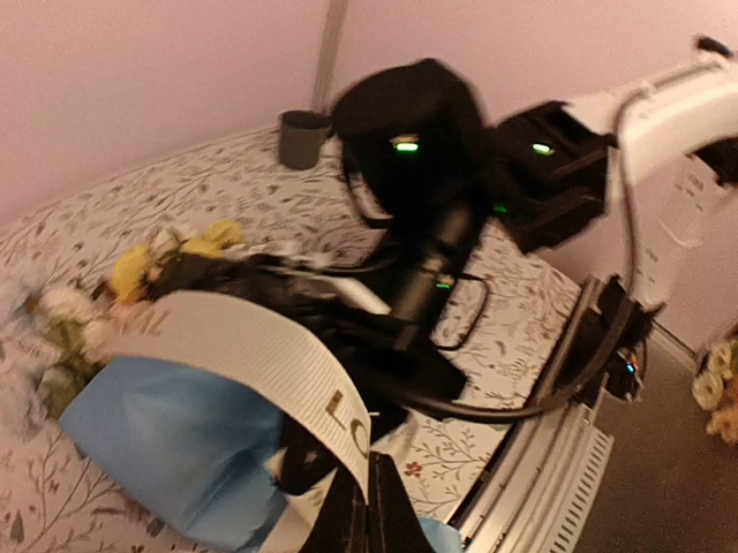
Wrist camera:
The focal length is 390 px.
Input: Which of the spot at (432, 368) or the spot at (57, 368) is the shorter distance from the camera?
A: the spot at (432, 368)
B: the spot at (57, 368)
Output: A
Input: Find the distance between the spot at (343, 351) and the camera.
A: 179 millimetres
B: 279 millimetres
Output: A
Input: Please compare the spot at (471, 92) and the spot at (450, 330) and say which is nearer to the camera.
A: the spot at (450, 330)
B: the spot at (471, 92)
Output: B
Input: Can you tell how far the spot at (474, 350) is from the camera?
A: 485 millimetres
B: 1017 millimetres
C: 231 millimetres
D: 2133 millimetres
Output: A
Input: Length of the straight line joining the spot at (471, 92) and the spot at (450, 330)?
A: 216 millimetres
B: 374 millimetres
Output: B
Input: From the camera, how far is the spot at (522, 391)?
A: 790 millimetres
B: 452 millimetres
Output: B
